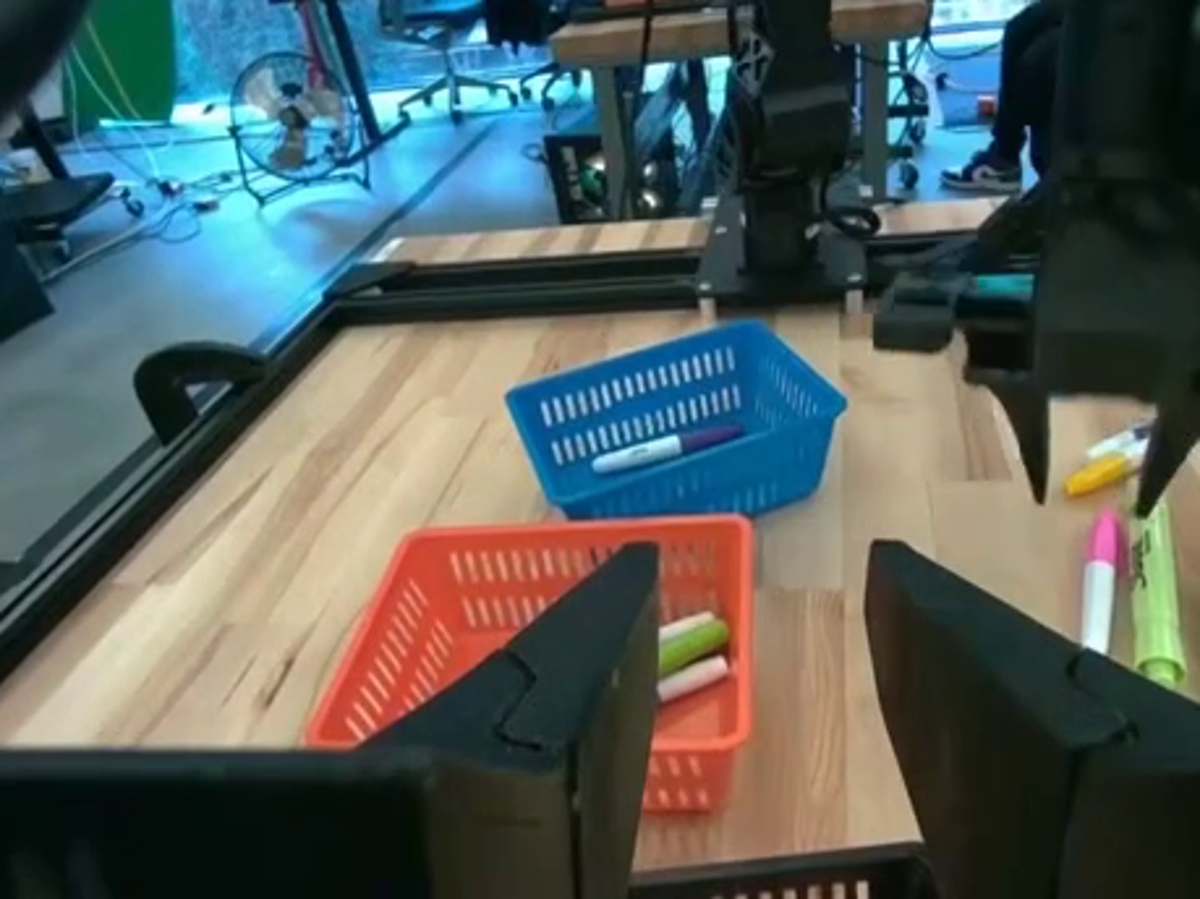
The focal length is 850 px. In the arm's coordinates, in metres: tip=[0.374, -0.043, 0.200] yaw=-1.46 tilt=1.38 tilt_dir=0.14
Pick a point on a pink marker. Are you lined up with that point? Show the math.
Pink marker: at (1107, 531)
Spot straight below the gripper: below the picture
Gap right in the picture ≈ 0.151 m
Gap up in the picture ≈ 0.223 m
Picture right, in the arm's axes = (cos(yaw), sin(yaw)) = (cos(-1.46), sin(-1.46)) = (0.111, -0.994)
Picture up, in the arm's axes = (-sin(yaw), cos(yaw)) = (0.994, 0.111)
Move = gap right · picture right + gap up · picture up = 0.151 · (0.111, -0.994) + 0.223 · (0.994, 0.111) = (0.238, -0.125) m
New position = tip + move = (0.374, -0.043) + (0.238, -0.125) = (0.612, -0.168) m
Length of the move = √(0.238² + (-0.125)²) = 0.269 m
Lined up (within 0.02 m)? 0.269 ≥ 0.02, so no
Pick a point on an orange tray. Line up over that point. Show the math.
Orange tray: at (471, 576)
Spot straight below the gripper: below the picture
Gap right in the picture ≈ -0.135 m
Gap up in the picture ≈ 0.207 m
Picture right, in the arm's axes = (cos(yaw), sin(yaw)) = (cos(-1.46), sin(-1.46)) = (0.111, -0.994)
Picture up, in the arm's axes = (-sin(yaw), cos(yaw)) = (0.994, 0.111)
Move = gap right · picture right + gap up · picture up = -0.135 · (0.111, -0.994) + 0.207 · (0.994, 0.111) = (0.191, 0.157) m
New position = tip + move = (0.374, -0.043) + (0.191, 0.157) = (0.565, 0.114) m
Length of the move = √(0.191² + 0.157²) = 0.247 m
Lined up already (within 0.02 m)? 0.247 ≥ 0.02, so no
